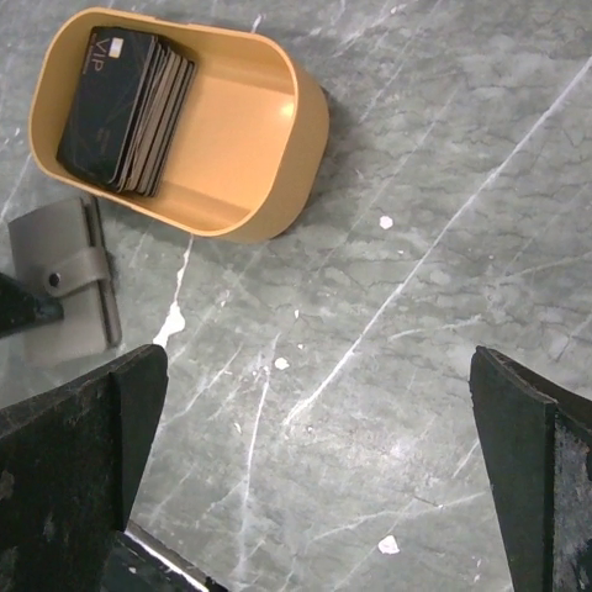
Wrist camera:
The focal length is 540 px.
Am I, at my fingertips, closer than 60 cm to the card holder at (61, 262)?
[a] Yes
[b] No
a
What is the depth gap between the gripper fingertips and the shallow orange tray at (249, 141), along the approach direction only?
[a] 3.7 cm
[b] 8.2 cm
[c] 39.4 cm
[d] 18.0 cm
d
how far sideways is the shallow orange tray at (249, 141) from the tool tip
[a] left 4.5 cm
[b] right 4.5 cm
a
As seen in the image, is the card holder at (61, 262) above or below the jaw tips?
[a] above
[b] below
a
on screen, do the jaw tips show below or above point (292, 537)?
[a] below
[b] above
b
